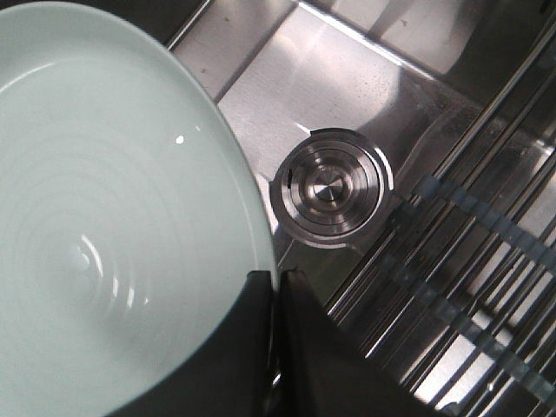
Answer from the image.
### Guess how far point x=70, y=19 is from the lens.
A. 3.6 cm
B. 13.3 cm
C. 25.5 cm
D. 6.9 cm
B

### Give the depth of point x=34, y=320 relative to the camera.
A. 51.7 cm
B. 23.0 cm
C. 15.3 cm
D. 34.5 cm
C

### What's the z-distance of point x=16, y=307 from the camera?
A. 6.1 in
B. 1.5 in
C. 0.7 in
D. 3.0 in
A

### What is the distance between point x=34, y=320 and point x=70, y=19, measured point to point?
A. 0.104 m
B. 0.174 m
A

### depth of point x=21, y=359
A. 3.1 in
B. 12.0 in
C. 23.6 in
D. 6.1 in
D

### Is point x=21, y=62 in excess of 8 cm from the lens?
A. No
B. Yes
B

